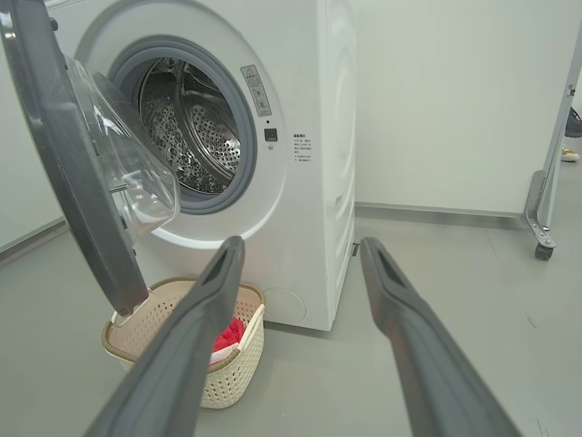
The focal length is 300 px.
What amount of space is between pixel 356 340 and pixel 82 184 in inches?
24.43

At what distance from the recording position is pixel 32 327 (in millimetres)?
803

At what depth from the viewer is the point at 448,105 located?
971 mm

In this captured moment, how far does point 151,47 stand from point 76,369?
0.712 m

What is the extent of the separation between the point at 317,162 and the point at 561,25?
85.3cm

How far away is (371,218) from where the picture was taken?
1.264 m

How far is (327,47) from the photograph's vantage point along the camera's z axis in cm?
47.1

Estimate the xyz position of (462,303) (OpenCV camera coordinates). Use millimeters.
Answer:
(450, 224, 762)

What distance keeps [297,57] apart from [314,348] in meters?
0.582

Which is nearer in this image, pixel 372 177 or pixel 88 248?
pixel 88 248

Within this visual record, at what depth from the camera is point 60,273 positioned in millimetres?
1061

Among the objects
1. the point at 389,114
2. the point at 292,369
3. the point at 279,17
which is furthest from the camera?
the point at 389,114

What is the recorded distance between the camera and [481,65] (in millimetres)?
900

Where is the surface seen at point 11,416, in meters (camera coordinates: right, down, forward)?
(-0.582, 0.408, 0.553)

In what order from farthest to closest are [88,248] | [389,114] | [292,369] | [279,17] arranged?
[389,114]
[292,369]
[279,17]
[88,248]

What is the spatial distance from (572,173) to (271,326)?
1.851 meters

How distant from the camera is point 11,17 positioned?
0.844 feet

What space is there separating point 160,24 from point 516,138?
1.028 m

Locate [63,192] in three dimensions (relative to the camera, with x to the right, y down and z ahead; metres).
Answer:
(-0.215, -0.025, 0.279)

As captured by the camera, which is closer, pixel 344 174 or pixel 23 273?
pixel 344 174

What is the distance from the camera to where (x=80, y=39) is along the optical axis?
1.745ft

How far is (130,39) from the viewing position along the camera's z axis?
0.522m

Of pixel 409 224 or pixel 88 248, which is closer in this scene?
pixel 88 248
